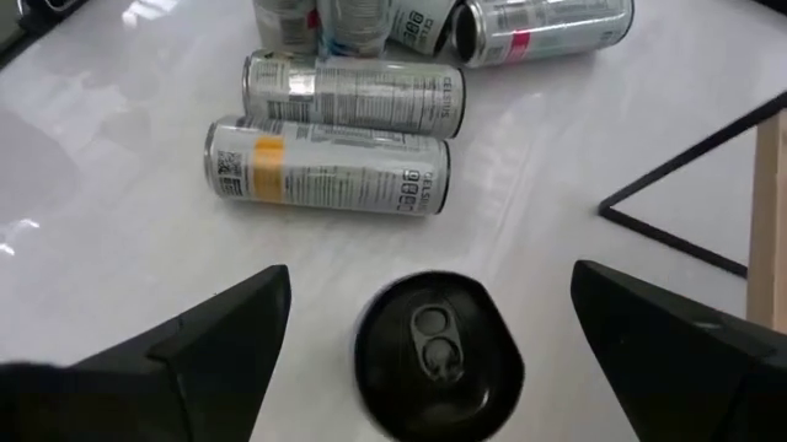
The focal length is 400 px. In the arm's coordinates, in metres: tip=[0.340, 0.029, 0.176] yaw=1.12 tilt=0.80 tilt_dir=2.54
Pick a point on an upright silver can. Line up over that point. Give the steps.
Upright silver can: at (437, 356)
Going straight down, the gripper lands at: (415, 303)
Error right in the image ≈ 0.006 m
Error up in the image ≈ -0.015 m
Image right, in the arm's axes = (cos(yaw), sin(yaw)) = (cos(1.12), sin(1.12)) = (0.436, 0.900)
Image up, in the arm's axes = (-sin(yaw), cos(yaw)) = (-0.900, 0.436)
Move = error right * image right + error up * image up = 0.006 * (0.436, 0.900) + (-0.015) * (-0.900, 0.436) = (0.016, -0.001) m
New position = tip + move = (0.340, 0.029) + (0.016, -0.001) = (0.356, 0.028) m
Length of the move = sqrt(0.016^2 + (-0.001)^2) = 0.016 m
Lined up before the move (within 0.02 m)? 0.016 < 0.02, so yes
